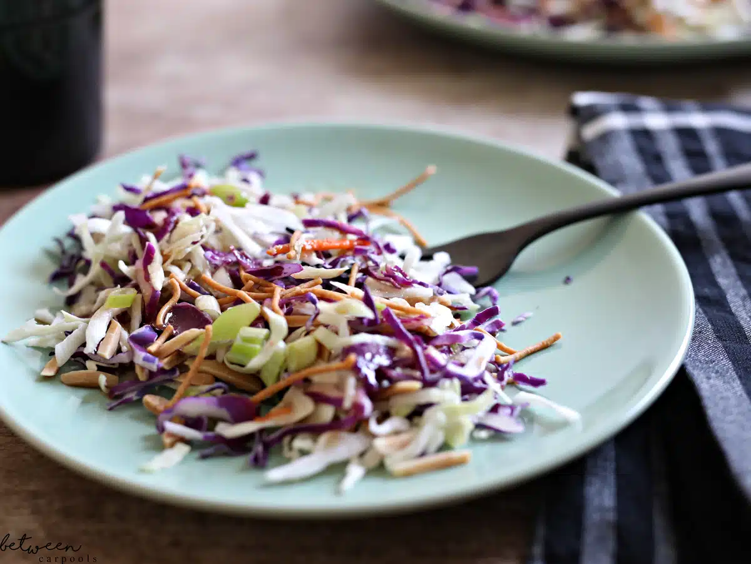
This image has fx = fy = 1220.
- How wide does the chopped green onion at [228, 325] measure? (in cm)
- 0.8 cm
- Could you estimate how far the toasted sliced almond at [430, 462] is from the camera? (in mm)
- 343 mm
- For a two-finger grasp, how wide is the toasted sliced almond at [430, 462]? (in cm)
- 0.5 cm
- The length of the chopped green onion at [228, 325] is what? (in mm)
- 27 mm
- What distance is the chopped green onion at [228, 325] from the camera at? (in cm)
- 37.9 cm
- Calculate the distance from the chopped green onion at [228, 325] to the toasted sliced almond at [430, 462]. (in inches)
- 3.2 in
